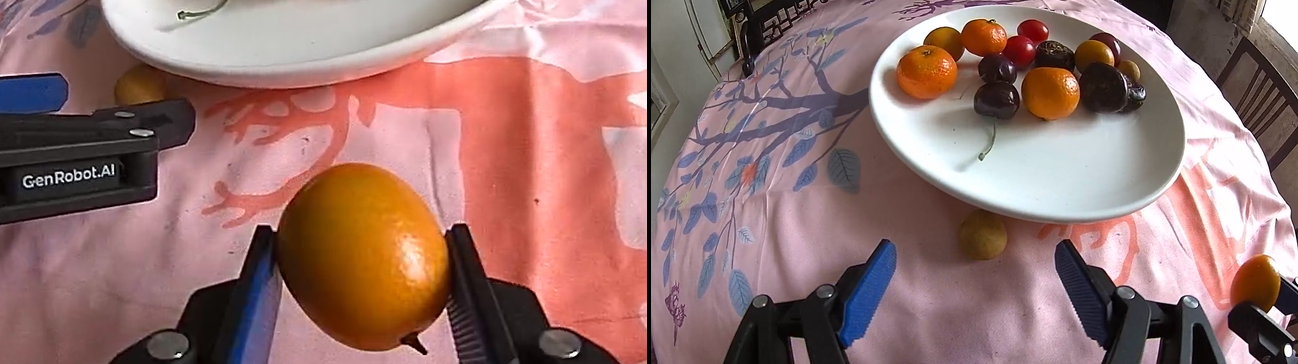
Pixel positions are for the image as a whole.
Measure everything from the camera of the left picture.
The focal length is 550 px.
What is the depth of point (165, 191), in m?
0.209
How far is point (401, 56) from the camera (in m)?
0.193
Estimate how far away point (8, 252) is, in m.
0.199
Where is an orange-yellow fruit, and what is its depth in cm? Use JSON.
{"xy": [364, 255], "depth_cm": 10.1}
